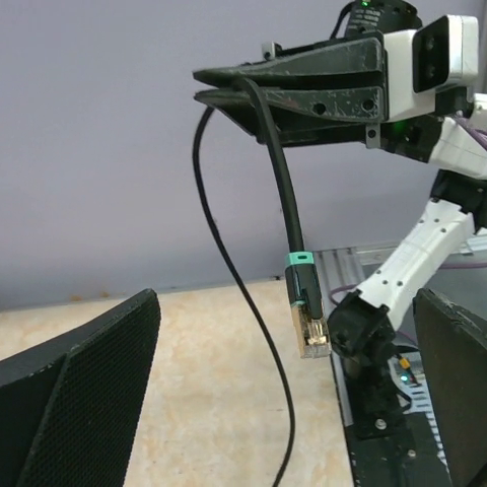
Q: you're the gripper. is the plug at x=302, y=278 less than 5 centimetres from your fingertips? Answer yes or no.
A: yes
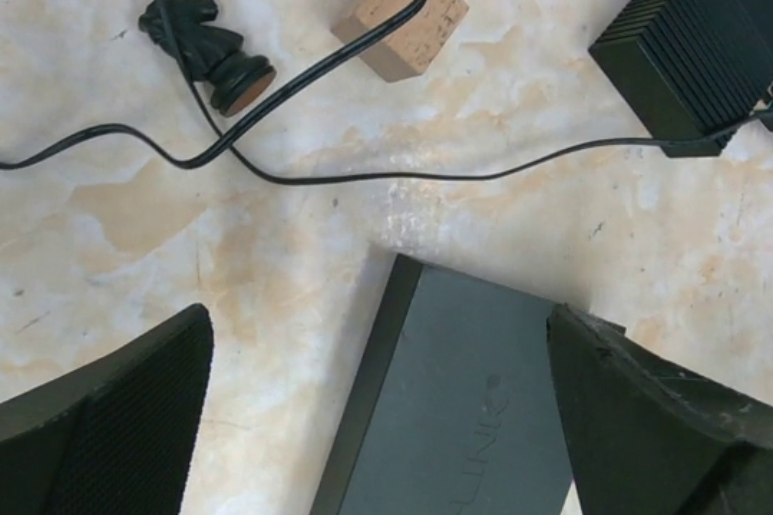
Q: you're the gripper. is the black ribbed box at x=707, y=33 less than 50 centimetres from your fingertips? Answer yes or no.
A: yes
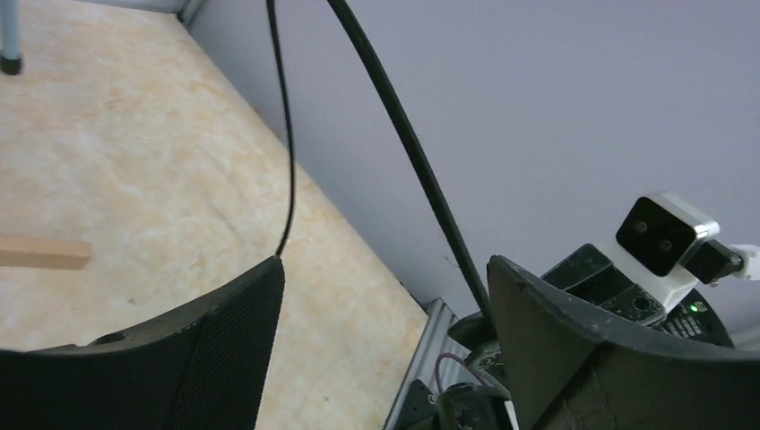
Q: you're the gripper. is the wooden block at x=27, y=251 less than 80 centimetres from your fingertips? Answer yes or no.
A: yes
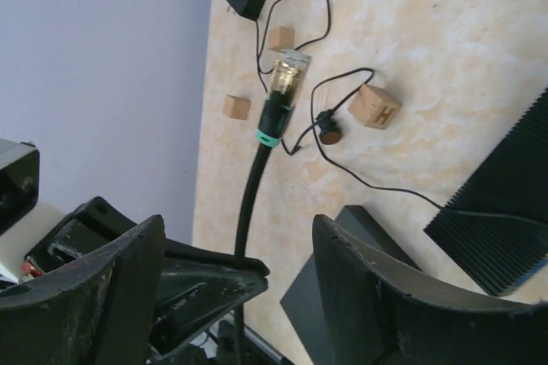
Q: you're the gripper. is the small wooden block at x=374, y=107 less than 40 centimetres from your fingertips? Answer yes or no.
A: yes
